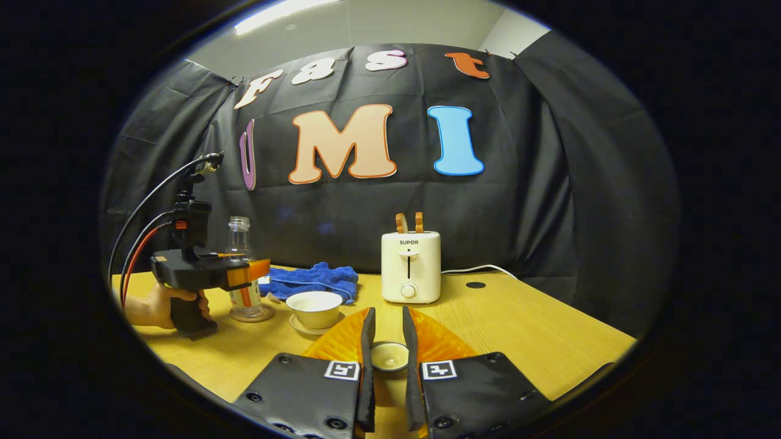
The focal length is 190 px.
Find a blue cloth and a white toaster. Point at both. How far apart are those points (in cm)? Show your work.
Blue cloth: at (321, 278), depth ≈ 40.6 cm
White toaster: at (410, 249), depth ≈ 38.0 cm
Difference in the image plane ≈ 21.5 cm
Depth difference = 40.6 - 38.0 = 2.6 cm
Straight-line distance = √(difference in the image plane² + depth difference²) = √(21.5² + 2.6²) = 21.7 cm
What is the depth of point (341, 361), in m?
0.068
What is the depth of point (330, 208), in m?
0.631
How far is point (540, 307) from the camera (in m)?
0.275
